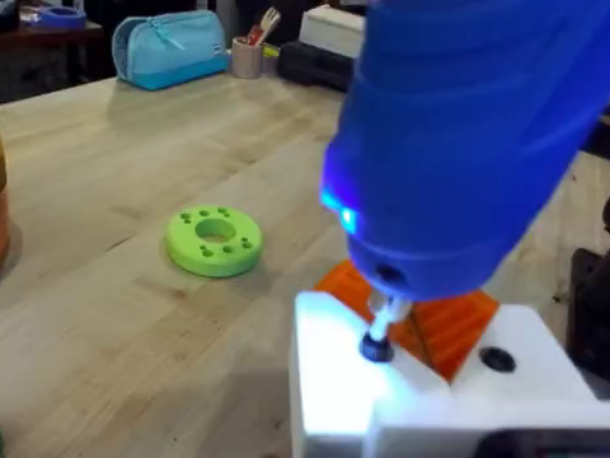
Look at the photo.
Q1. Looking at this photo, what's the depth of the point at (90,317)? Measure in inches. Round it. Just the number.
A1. 13

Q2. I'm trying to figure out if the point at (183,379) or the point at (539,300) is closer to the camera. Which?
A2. point at (183,379)

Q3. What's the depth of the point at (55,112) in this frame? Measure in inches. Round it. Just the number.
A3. 23

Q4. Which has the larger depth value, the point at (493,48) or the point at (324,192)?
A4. point at (324,192)

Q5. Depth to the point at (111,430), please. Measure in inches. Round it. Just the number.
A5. 11

